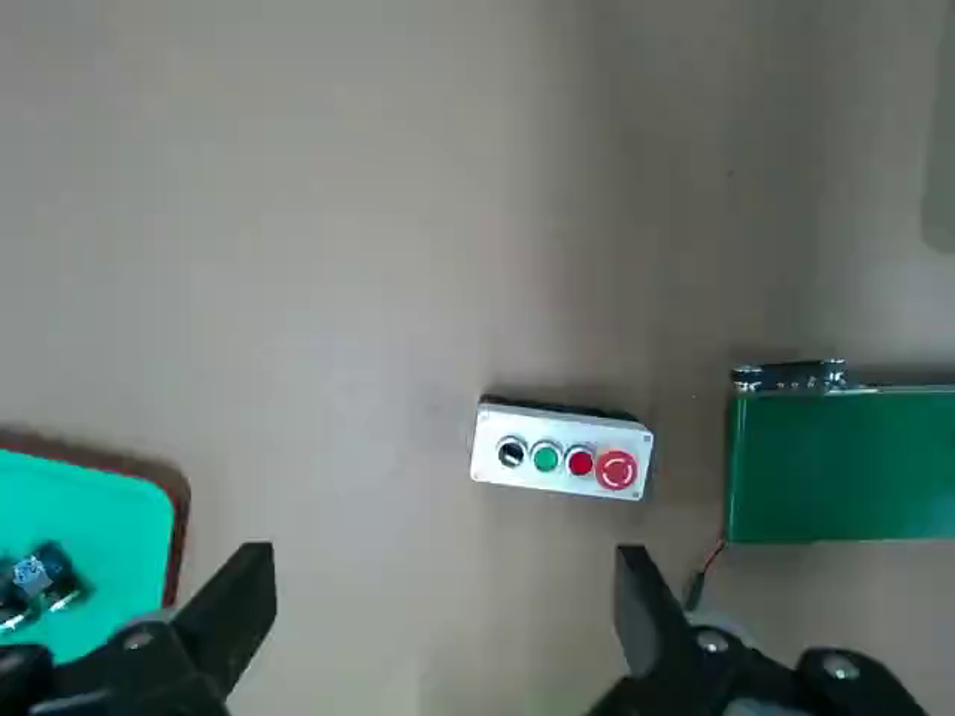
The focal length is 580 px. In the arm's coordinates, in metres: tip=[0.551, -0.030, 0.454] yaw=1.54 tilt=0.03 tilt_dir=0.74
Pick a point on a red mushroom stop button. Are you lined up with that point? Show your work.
Red mushroom stop button: pixel (615, 466)
Where the gripper would land: (469, 349)
Error right in the image ≈ 0.135 m
Error up in the image ≈ -0.101 m
Image right, in the arm's axes = (cos(yaw), sin(yaw)) = (cos(1.54), sin(1.54)) = (0.031, 1.000)
Image up, in the arm's axes = (-sin(yaw), cos(yaw)) = (-1.000, 0.031)
Move = error right * image right + error up * image up = 0.135 * (0.031, 1.000) + (-0.101) * (-1.000, 0.031) = (0.105, 0.132) m
New position = tip + move = (0.551, -0.030) + (0.105, 0.132) = (0.656, 0.102) m
Length of the move = sqrt(0.105^2 + 0.132^2) = 0.169 m
Lined up (within 0.02 m)? 0.169 >= 0.02, so no
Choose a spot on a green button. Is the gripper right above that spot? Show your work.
Green button: pixel (545, 455)
Where the gripper would land: (469, 349)
Error right in the image ≈ 0.071 m
Error up in the image ≈ -0.093 m
Image right, in the arm's axes = (cos(yaw), sin(yaw)) = (cos(1.54), sin(1.54)) = (0.031, 1.000)
Image up, in the arm's axes = (-sin(yaw), cos(yaw)) = (-1.000, 0.031)
Move = error right * image right + error up * image up = 0.071 * (0.031, 1.000) + (-0.093) * (-1.000, 0.031) = (0.095, 0.068) m
New position = tip + move = (0.551, -0.030) + (0.095, 0.068) = (0.646, 0.038) m
Length of the move = sqrt(0.095^2 + 0.068^2) = 0.117 m
Lined up (within 0.02 m)? 0.117 >= 0.02, so no
